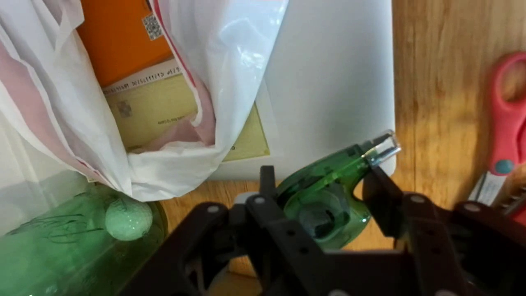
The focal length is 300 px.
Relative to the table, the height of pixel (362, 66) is 0.016 metres.
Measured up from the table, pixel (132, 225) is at 0.038 metres.
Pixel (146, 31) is 0.036 metres above the table.
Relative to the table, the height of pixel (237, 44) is 0.046 metres.
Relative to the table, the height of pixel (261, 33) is 0.030 metres.
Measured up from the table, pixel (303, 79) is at 0.017 metres.
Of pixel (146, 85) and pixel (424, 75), pixel (146, 85) is higher.
